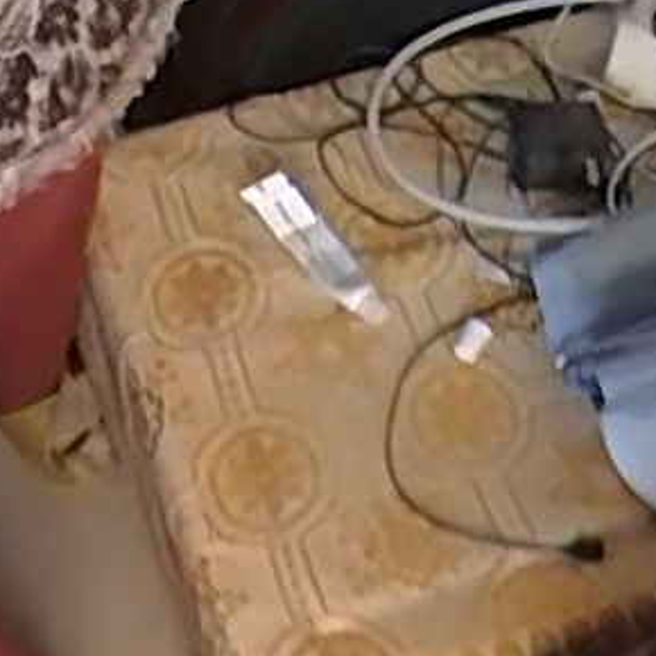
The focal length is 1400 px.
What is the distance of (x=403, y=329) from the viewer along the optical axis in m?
0.809

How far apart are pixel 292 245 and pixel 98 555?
488 millimetres

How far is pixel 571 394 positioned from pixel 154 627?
0.533 m

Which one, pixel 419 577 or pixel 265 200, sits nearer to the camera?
pixel 419 577

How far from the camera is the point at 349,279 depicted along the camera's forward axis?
813mm

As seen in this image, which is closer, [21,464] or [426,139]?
[426,139]

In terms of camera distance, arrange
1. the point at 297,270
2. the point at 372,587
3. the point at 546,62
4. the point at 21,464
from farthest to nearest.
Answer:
the point at 21,464 → the point at 546,62 → the point at 297,270 → the point at 372,587

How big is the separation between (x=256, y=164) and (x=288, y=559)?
245mm

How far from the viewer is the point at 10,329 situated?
0.945 meters

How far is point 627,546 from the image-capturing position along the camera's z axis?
0.746 meters

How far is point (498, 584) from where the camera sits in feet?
2.430

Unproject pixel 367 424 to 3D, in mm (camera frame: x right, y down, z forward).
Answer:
(22, 53, 781)

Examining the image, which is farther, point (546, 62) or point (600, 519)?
point (546, 62)

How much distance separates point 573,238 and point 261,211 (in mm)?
183

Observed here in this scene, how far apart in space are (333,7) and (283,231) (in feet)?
0.542

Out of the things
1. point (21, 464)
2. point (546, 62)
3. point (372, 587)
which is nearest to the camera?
point (372, 587)

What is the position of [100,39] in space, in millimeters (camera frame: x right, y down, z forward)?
(-48, -61, 293)

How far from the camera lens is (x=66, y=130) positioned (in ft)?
0.987

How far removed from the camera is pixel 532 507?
76.2 centimetres

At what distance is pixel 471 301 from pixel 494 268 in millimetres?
24

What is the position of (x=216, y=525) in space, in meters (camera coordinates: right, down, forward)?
(-0.059, 0.105, 0.750)

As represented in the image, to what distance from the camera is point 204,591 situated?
738mm

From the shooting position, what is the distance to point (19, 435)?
1.226 metres
